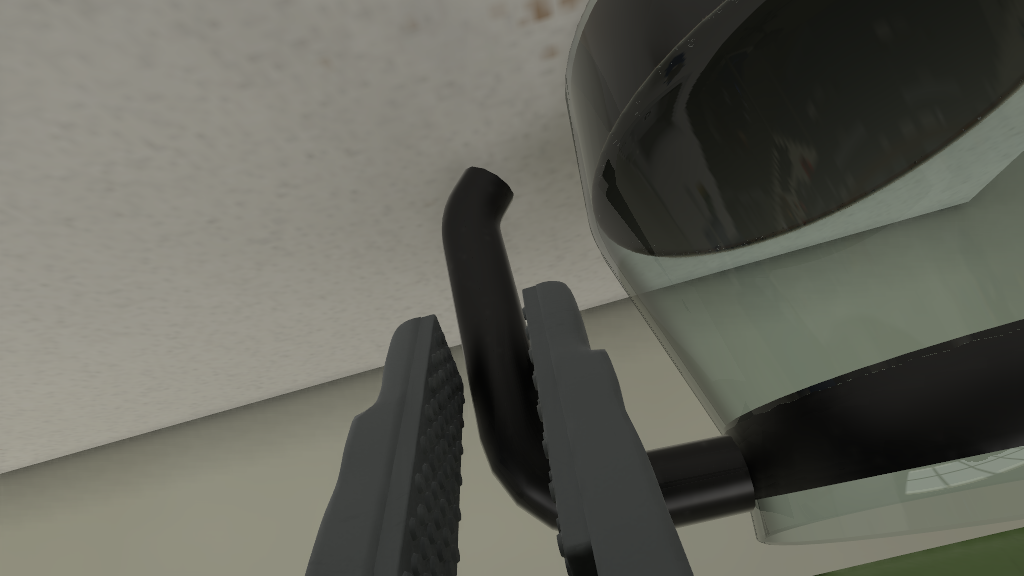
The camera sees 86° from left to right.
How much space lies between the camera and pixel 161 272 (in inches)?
8.18

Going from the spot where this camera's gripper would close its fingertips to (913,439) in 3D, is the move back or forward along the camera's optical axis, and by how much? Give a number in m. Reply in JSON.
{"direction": "back", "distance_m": 0.064}

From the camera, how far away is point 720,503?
112 millimetres

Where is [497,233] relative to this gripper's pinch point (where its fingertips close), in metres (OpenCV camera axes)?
(0.002, -0.020, 0.002)

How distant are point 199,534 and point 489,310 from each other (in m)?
0.30

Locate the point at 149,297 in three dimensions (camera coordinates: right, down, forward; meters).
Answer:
(-0.144, 0.004, 0.221)

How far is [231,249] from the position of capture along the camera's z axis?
205mm

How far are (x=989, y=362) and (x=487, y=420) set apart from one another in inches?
3.49

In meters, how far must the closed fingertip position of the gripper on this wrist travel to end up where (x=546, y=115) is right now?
0.07

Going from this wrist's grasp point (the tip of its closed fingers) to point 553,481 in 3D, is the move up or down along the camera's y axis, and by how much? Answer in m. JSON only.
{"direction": "down", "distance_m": 0.020}

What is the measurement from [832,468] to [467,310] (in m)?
0.08

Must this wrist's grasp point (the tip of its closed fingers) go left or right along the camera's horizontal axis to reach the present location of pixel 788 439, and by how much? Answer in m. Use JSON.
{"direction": "right", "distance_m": 0.055}

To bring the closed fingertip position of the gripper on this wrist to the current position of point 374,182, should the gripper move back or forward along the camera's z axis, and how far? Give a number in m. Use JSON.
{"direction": "forward", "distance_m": 0.044}

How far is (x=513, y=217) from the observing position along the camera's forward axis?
0.23 metres

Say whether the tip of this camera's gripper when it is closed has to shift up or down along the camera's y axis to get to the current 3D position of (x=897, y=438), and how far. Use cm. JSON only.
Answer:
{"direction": "down", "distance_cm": 1.7}

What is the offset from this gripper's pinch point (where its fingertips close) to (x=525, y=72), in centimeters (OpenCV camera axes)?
(1.0, -6.8, 1.5)

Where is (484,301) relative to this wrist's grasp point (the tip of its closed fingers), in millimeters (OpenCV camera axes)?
(-1, -2, -11)

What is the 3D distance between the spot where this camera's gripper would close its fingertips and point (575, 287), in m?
0.17

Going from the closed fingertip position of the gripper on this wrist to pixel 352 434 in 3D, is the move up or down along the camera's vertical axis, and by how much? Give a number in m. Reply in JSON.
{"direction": "down", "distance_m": 0.020}

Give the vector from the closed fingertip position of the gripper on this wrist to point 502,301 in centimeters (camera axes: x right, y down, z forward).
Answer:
(0.3, -0.2, -1.0)
